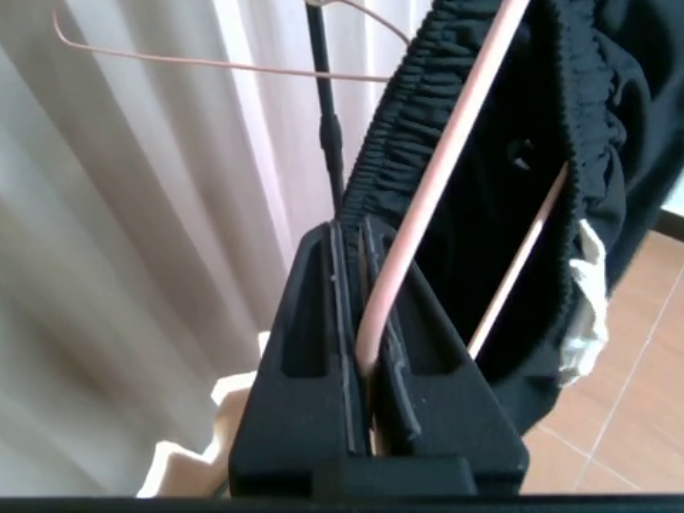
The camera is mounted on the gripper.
**Question:** Between the spot at x=161, y=30 and the spot at x=160, y=84, how far is it?
Options: 0.04 m | 0.18 m | 0.08 m | 0.02 m
**Answer:** 0.08 m

**Question:** how far apart the spot at x=265, y=251 and the spot at x=170, y=79
Options: 0.13 m | 0.25 m | 0.07 m | 0.49 m
**Answer:** 0.49 m

**Question:** Estimate how far from the lens the spot at x=37, y=83 is.
Options: 0.28 m | 1.29 m | 0.61 m | 2.75 m
**Answer:** 0.61 m

**Question:** For this image, determine the depth of the spot at x=161, y=30.
Options: 0.33 m | 0.70 m
**Answer:** 0.70 m

**Question:** Give me the range from the camera to the spot at x=160, y=84.
Options: 0.52 m | 0.74 m | 0.26 m | 0.37 m
**Answer:** 0.74 m

**Question:** Is the spot at x=106, y=32 out past 0.5 m from the camera?
Options: No | Yes
**Answer:** Yes

**Question:** What is the distance between the camera and the spot at x=265, y=251?
Options: 1.14 m | 1.61 m
**Answer:** 1.14 m

